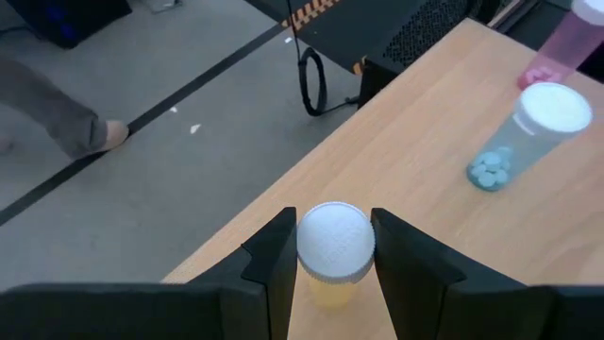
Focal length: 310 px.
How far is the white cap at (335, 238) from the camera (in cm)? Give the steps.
Physical size ≈ 2.6 cm
Endpoints: (335, 201), (335, 283)
Size in the image = 283 − 201 = 82 px
Distance from the camera = focal length × physical size / size in the image = 310 × 2.6 / 82 = 9.8 cm
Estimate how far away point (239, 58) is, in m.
1.638
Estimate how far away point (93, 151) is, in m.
1.381
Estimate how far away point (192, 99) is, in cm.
152.4
